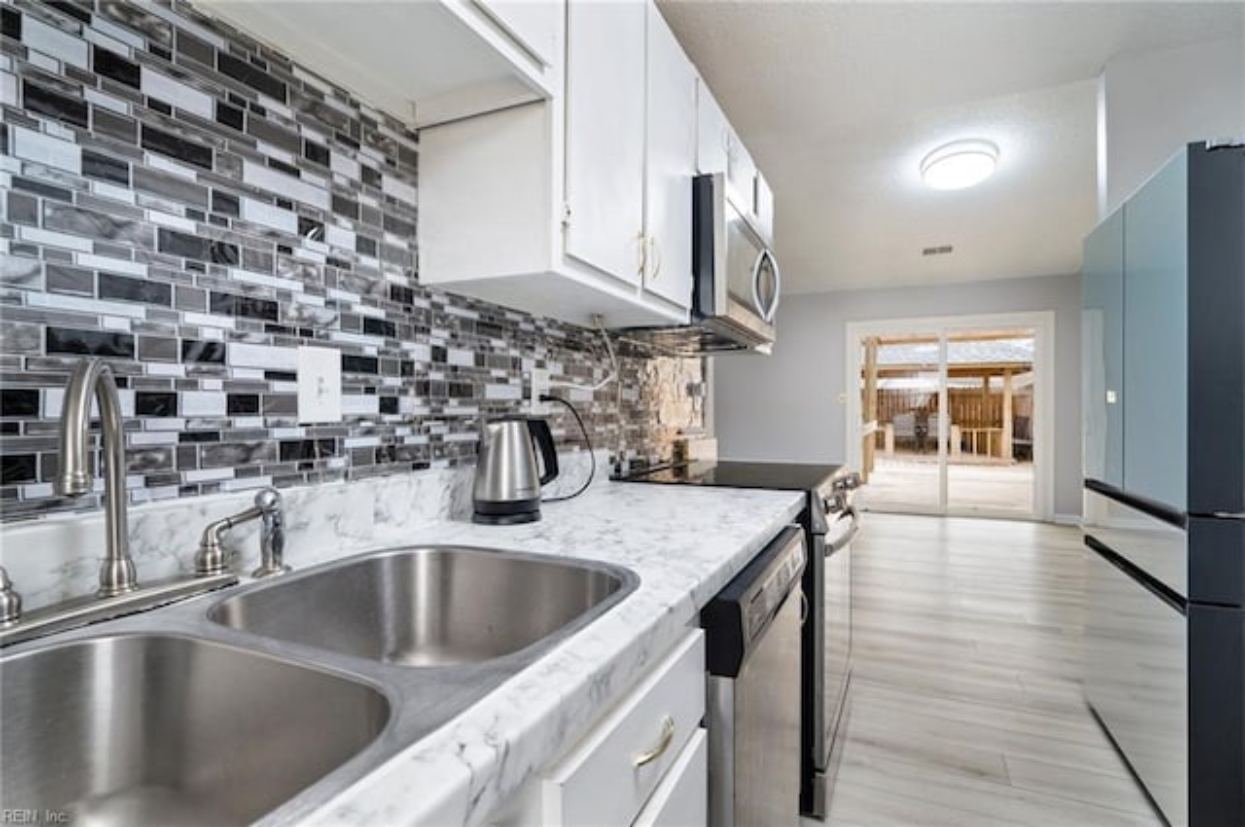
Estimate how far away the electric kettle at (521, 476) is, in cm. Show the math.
Endpoints: (515, 415), (515, 523)
Real span: about 23.9 cm
Apparent span = 523 - 415 = 108 px
Focal length: about 570 px
Depth = focal length * real span / apparent span = 570 * 23.9 / 108 = 126.1 cm
